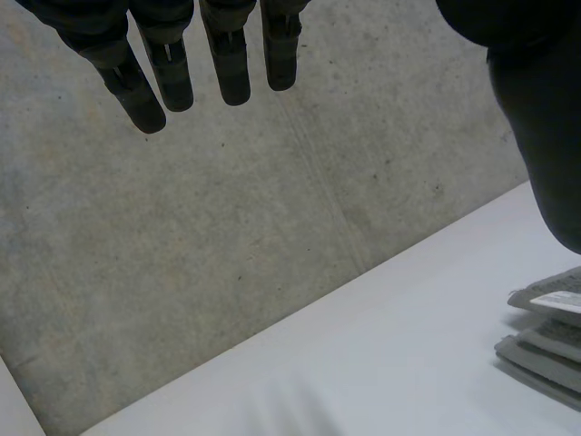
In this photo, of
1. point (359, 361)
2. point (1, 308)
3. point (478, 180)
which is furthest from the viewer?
point (478, 180)

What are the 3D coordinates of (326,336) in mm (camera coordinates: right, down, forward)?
(48, 159, 490)

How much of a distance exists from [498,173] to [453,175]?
0.112 m

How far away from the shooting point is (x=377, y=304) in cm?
50.9

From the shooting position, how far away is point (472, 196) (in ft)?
2.379

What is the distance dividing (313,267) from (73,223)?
1.305ft

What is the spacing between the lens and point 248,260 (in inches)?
24.19

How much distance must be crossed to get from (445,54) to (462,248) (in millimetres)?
412

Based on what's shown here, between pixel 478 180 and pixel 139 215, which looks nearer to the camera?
pixel 139 215

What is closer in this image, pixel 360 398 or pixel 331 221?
pixel 360 398

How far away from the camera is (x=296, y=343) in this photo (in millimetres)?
512

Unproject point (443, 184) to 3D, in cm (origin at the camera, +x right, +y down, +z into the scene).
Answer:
(30.4, -7.2, 71.0)

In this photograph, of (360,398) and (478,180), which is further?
(478,180)

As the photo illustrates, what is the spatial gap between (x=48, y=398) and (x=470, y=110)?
2.991 ft

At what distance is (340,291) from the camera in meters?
0.628

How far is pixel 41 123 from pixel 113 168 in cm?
12.3

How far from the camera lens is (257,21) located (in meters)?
0.627

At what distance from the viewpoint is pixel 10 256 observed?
531 millimetres

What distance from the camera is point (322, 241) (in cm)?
64.7

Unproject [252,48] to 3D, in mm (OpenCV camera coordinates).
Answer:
(-68, -303, 624)

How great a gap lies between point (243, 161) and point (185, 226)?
5.83 inches

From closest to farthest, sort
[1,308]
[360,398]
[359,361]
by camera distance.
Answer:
[360,398]
[359,361]
[1,308]

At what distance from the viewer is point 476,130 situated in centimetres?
73.1
